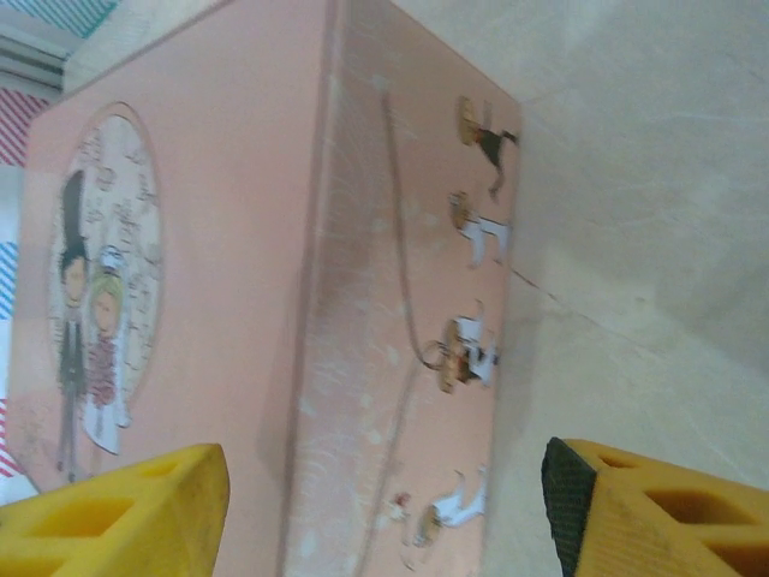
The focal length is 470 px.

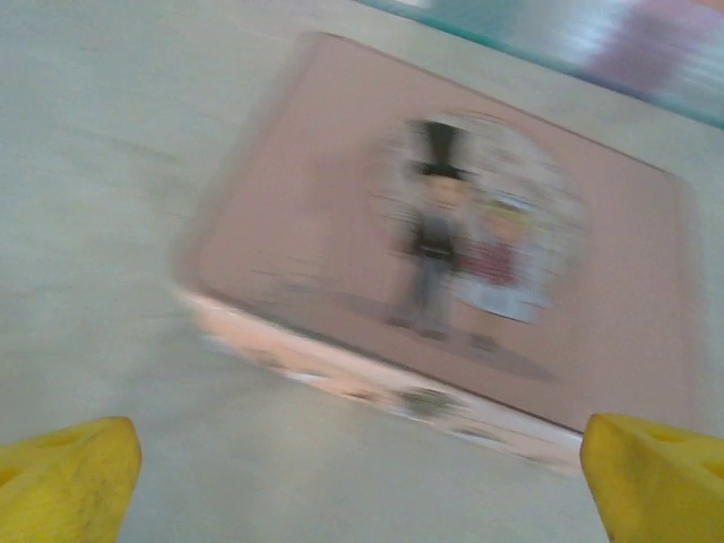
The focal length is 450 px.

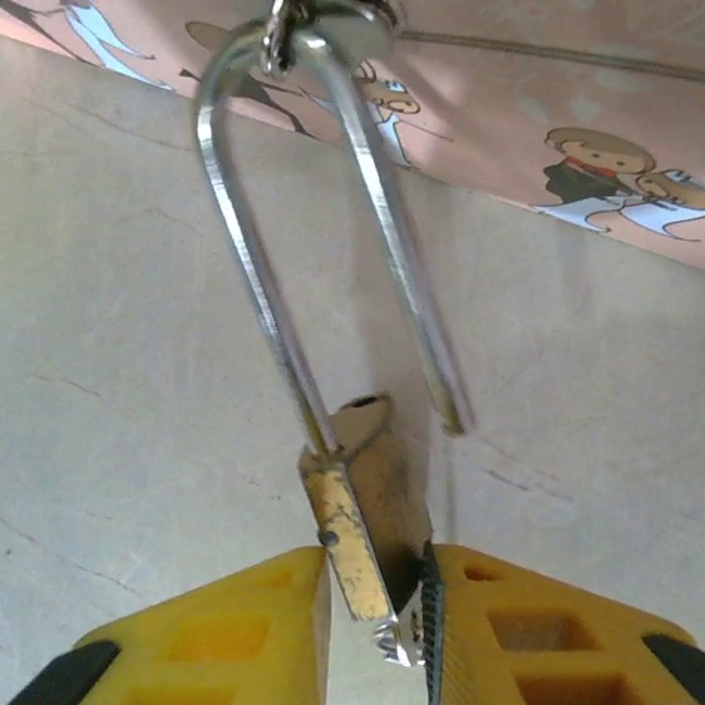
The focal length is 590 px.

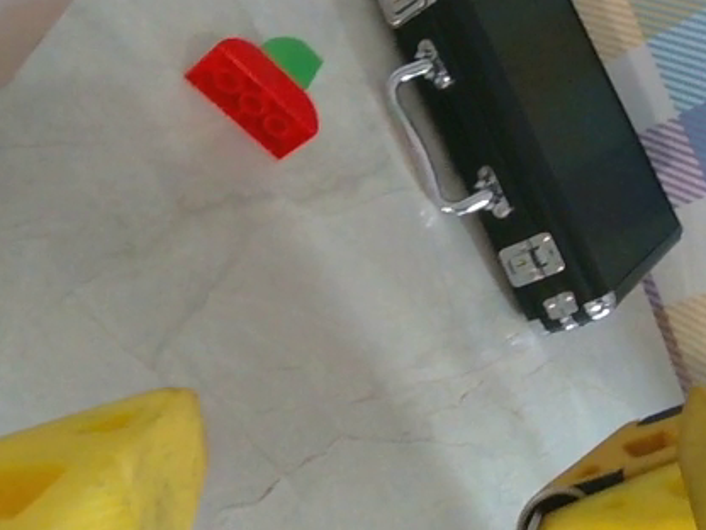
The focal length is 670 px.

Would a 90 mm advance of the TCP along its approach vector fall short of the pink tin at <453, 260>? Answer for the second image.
yes
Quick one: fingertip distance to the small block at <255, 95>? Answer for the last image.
about 260 mm
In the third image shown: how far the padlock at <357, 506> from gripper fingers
about 18 mm
